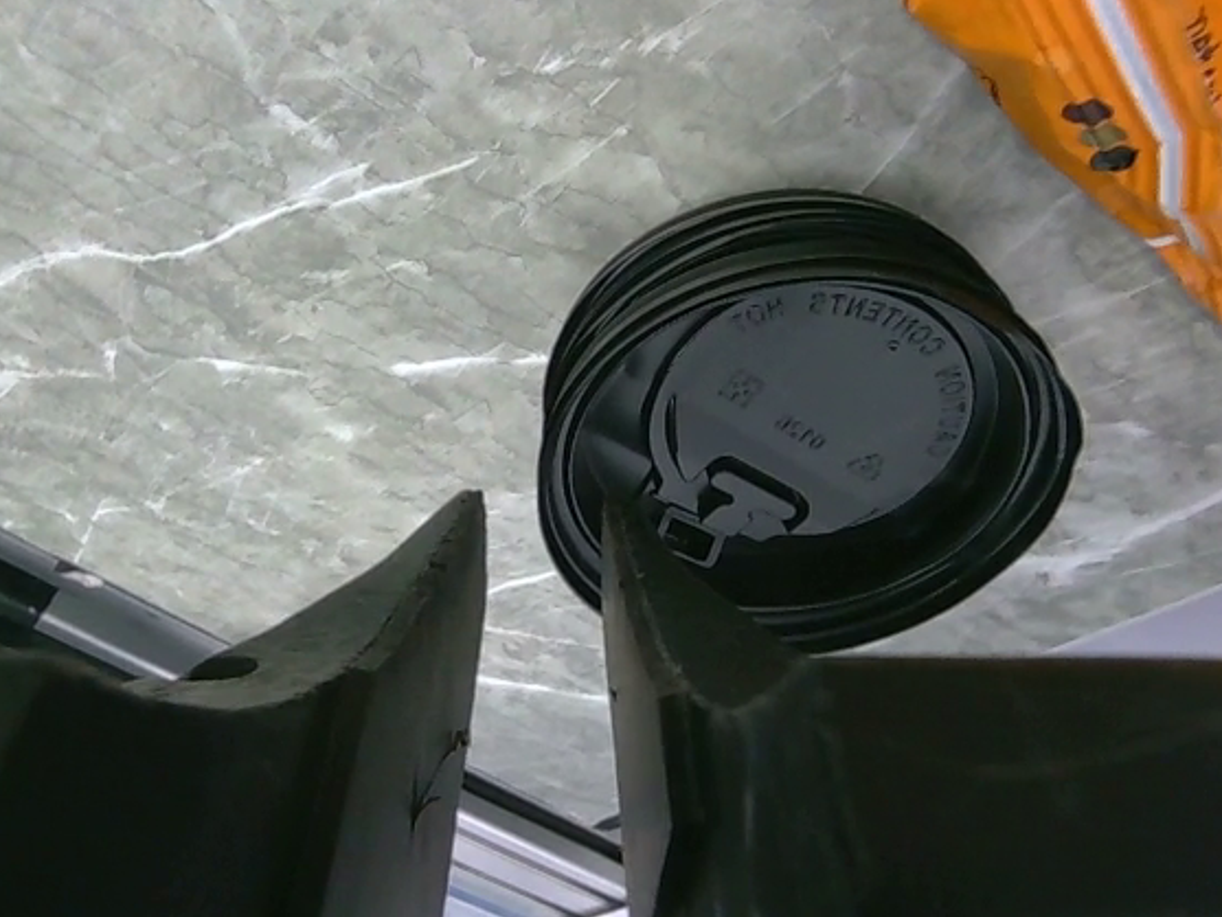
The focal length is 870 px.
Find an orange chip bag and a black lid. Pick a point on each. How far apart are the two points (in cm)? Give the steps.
Orange chip bag: at (1098, 5), depth ≈ 9.4 cm
Black lid: at (797, 374), depth ≈ 15.0 cm
Gap across the image ≈ 4.3 cm
Depth gap = 15.0 − 9.4 = 5.6 cm
Straight-line distance = √(gap across the image² + depth gap²) = √(4.3² + 5.6²) = 7.1 cm
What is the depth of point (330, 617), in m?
0.092
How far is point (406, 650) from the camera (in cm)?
8.7
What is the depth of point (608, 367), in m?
0.140
